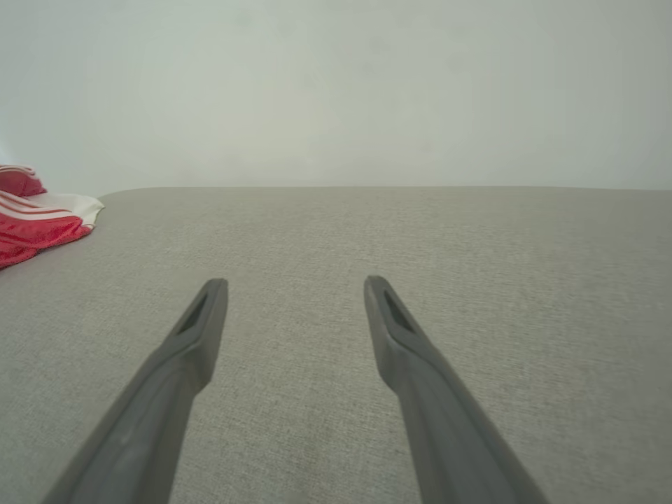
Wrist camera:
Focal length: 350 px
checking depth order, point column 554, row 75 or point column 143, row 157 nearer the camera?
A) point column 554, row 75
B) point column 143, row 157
A
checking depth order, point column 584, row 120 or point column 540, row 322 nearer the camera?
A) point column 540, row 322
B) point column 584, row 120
A
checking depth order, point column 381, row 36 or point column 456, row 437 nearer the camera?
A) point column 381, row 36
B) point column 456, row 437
B
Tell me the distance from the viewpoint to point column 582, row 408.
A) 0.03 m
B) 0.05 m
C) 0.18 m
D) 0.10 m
C
